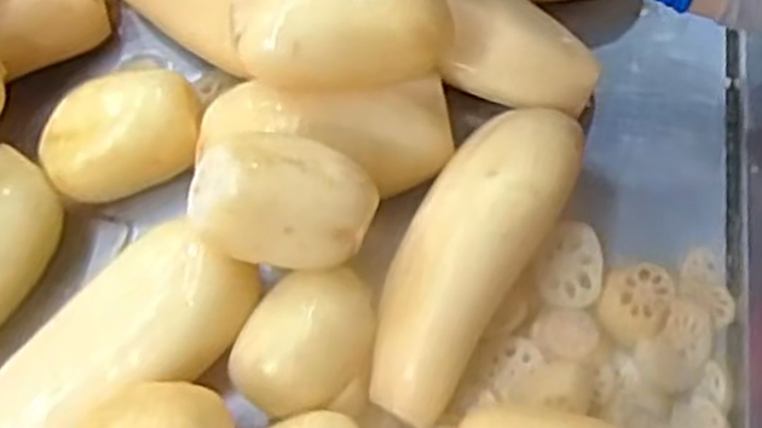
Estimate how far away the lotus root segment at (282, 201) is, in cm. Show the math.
Endpoints: (187, 199), (379, 199)
Real size: about 9.5 cm
Size in pixels = 379 - 187 = 192 px
Focal length: about 920 px
Distance from the camera = focal length * real size / size in pixels = 920 * 9.5 / 192 = 45.5 cm
